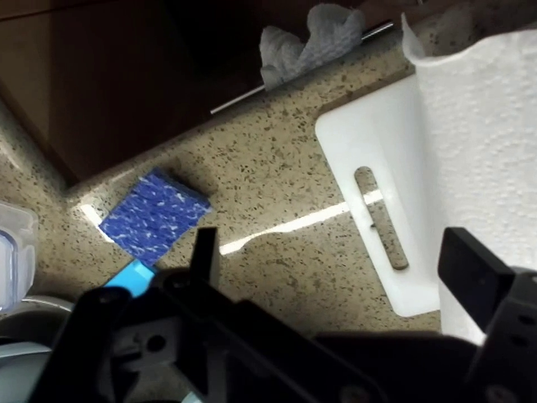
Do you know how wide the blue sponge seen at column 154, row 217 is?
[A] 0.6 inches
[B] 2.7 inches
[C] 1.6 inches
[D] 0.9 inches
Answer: B
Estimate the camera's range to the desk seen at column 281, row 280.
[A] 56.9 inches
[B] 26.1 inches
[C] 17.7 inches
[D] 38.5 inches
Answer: C
